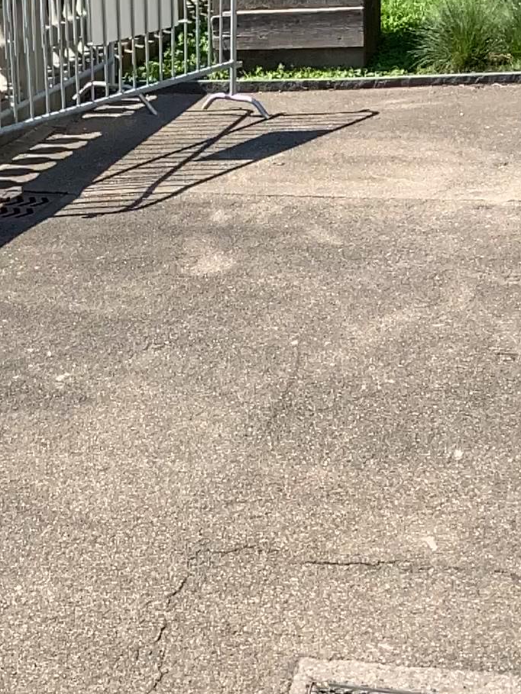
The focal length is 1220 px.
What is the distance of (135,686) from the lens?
8.09 ft

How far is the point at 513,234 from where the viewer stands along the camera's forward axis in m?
5.00

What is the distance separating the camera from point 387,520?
9.81ft

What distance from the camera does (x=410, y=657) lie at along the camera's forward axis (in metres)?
2.50

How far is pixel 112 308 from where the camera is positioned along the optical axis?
4514 mm

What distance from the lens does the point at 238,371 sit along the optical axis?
154 inches

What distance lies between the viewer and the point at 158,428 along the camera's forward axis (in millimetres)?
3548

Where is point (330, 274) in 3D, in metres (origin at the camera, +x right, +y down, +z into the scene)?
(0.27, -0.28, 4.74)

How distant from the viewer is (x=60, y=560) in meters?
2.90

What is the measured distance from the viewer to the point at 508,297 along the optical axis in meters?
4.35
